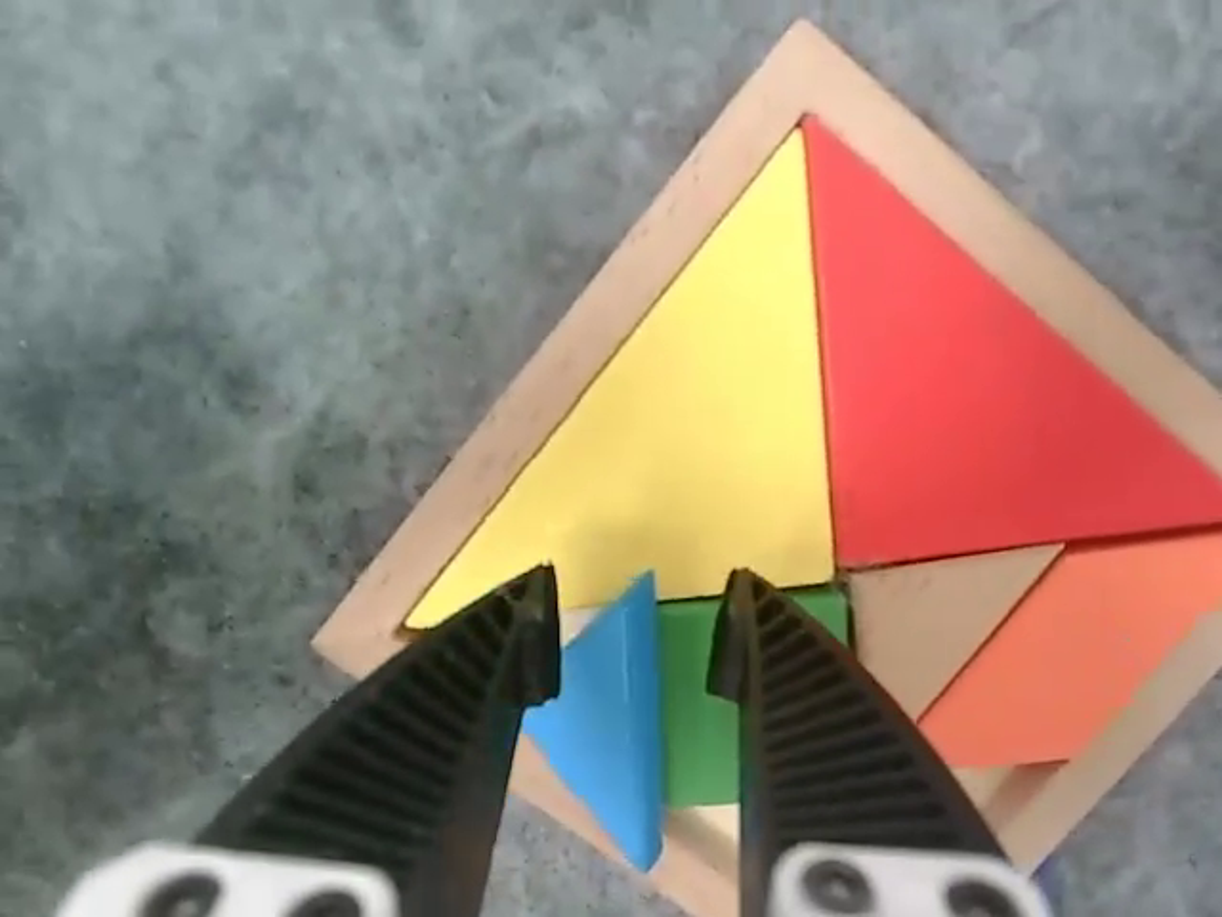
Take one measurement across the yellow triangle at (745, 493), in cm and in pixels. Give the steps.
Physical span ≈ 4.7 cm
Opposite edges: (598, 376), (833, 563)
Apparent span = √((833 − 598)² + (563 − 376)²) = 300 px
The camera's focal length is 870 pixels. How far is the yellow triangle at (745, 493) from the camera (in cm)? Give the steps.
Depth = focal length × physical span / apparent span = 870 × 4.7 / 300 = 13.6 cm
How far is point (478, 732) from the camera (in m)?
0.092
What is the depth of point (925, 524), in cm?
13.7
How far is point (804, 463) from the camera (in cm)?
13.6
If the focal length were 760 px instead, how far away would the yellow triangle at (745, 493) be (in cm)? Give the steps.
Depth = focal length × physical span / apparent span = 760 × 4.7 / 300 = 11.9 cm
